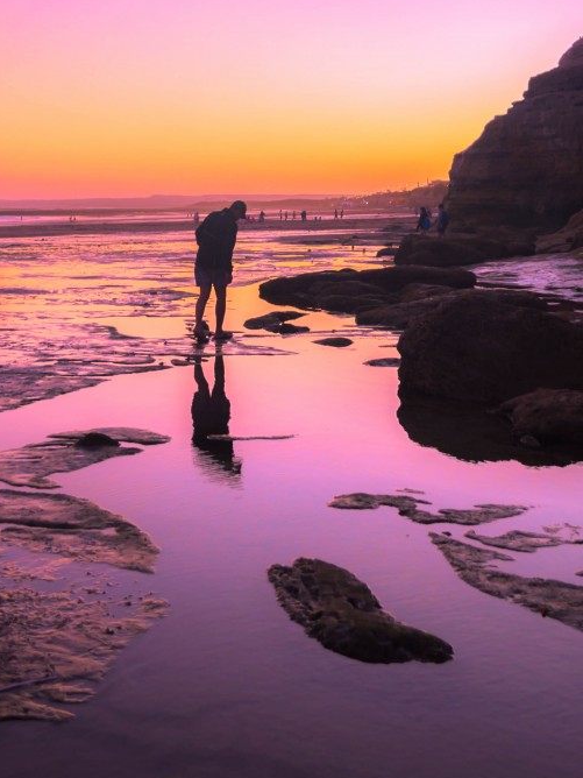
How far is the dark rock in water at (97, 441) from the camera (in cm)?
717.6
